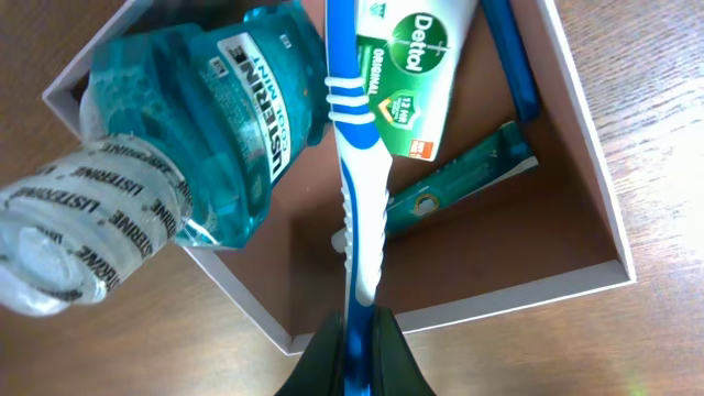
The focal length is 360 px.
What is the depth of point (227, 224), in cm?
12.1
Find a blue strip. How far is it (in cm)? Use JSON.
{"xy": [360, 314], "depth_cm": 8.4}
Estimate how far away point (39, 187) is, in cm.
7.4
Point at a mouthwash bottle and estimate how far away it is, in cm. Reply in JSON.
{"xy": [209, 106], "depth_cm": 10.8}
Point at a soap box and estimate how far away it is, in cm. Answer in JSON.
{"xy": [411, 31], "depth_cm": 17.0}
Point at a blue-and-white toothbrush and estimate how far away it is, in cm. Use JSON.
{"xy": [363, 154], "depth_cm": 7.9}
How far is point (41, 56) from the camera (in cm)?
25.7
